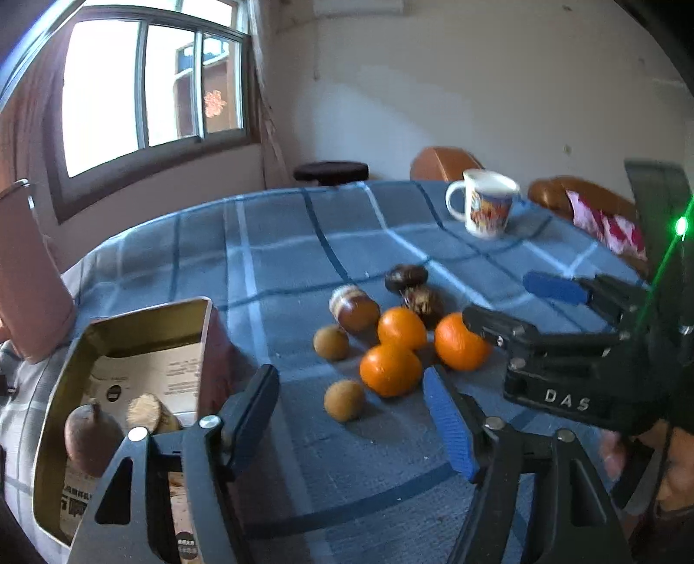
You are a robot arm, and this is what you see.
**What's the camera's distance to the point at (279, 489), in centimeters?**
11.7 cm.

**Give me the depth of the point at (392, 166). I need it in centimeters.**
228.5 cm.

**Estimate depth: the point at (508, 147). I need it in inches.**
75.6 in.

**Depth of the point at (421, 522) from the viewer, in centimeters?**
10.1 cm.

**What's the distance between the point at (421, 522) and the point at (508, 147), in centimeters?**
282.9 cm.

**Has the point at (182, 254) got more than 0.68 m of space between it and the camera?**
No.

